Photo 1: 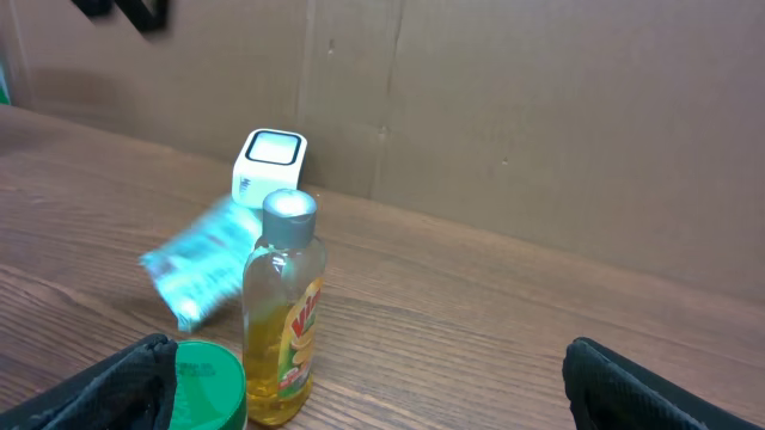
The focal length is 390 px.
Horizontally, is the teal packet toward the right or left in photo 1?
Left.
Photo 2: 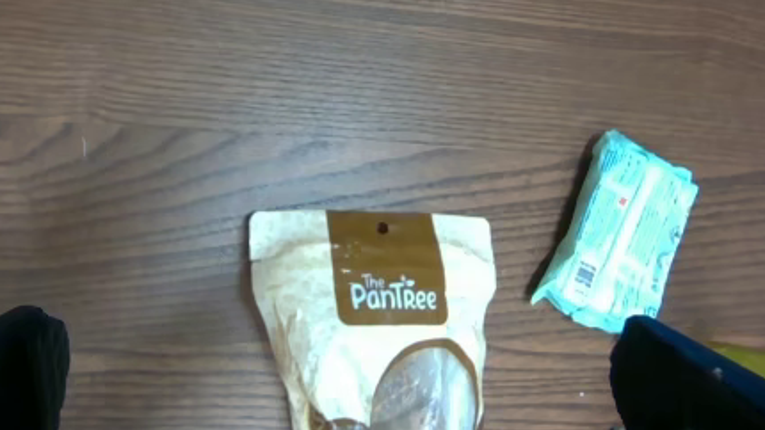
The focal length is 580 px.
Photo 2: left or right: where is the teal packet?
Right.
